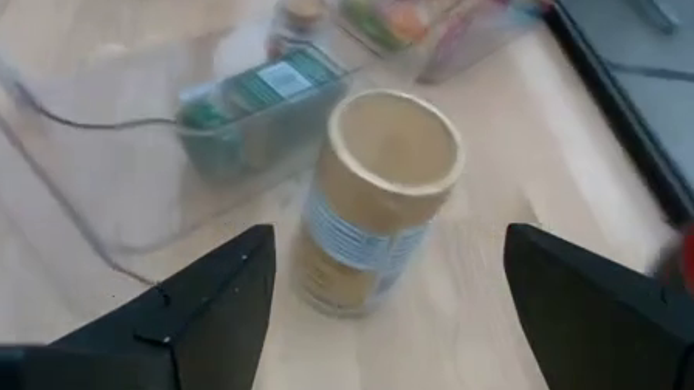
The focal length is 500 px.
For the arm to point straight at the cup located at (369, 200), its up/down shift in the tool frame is 1.2 in down.
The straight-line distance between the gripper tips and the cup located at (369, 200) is 3.7 in.
